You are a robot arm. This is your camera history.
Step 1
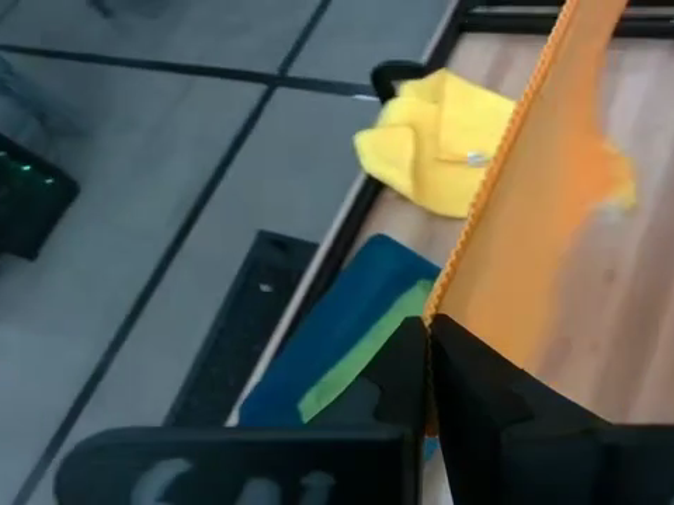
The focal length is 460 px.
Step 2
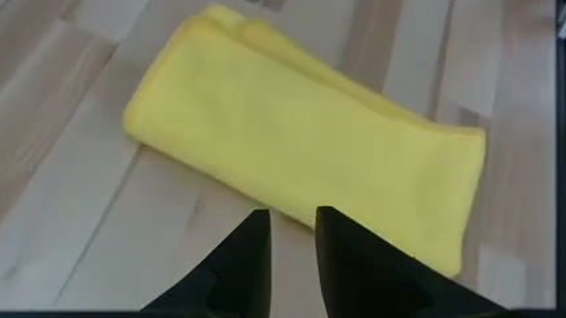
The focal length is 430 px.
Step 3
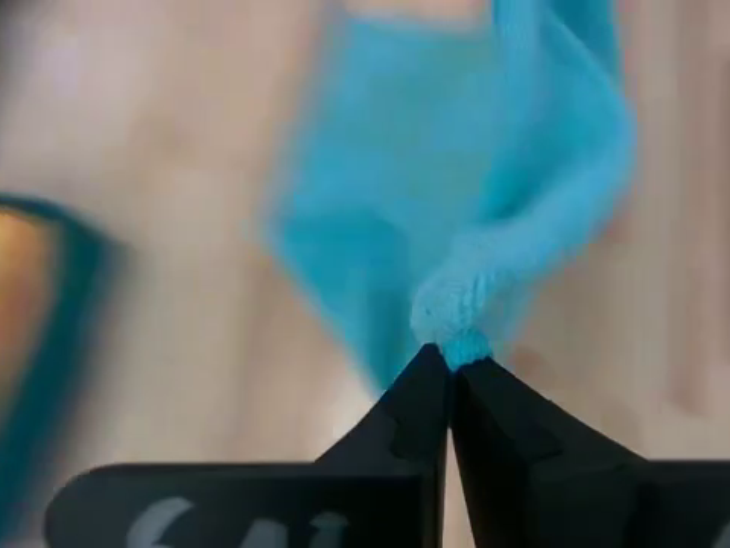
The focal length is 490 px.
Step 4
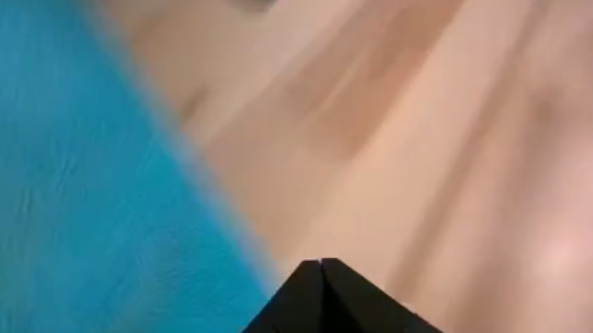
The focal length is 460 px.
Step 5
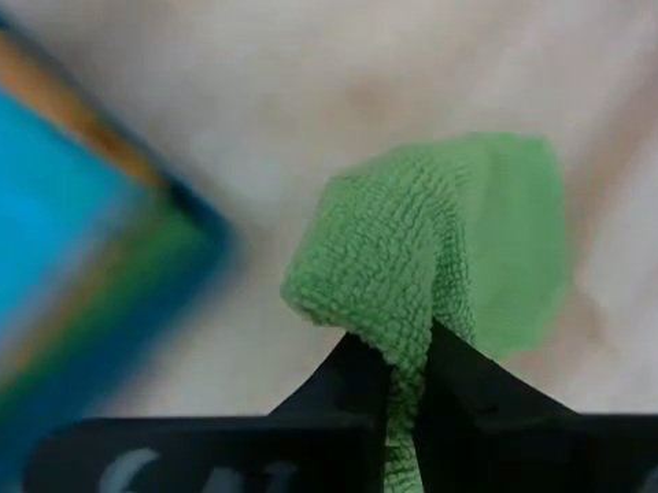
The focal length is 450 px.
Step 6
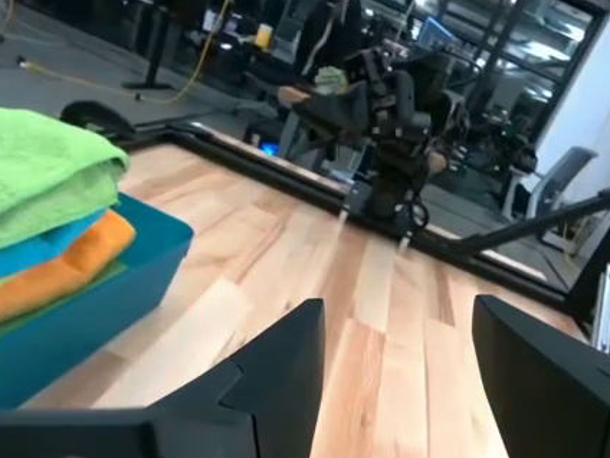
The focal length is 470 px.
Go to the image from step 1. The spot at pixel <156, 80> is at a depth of 2.70 metres.
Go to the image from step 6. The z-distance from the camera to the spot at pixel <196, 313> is 0.40 metres.
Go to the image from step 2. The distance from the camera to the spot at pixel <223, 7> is 0.29 metres.
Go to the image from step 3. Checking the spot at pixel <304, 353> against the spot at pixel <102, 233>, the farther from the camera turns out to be the spot at pixel <102, 233>.
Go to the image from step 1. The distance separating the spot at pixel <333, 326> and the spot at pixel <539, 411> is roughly 0.48 metres.
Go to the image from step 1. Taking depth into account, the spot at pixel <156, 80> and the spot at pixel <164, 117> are 0.36 metres apart.
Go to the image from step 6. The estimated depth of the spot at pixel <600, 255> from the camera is 0.69 metres.
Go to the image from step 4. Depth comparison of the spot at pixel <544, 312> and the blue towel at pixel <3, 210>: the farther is the spot at pixel <544, 312>.
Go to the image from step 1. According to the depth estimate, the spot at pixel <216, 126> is 2.27 metres from the camera.
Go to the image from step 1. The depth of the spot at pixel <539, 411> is 0.06 metres.
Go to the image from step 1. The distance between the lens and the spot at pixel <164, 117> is 2.49 metres.
